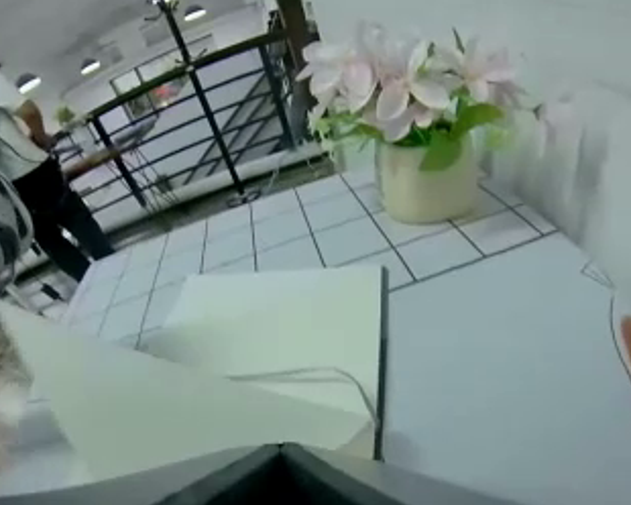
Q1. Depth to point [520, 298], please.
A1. 220 mm

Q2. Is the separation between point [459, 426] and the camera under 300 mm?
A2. yes

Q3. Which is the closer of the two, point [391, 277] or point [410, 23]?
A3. point [391, 277]

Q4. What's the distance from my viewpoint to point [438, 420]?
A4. 166 mm

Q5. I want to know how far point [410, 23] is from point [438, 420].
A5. 562 mm

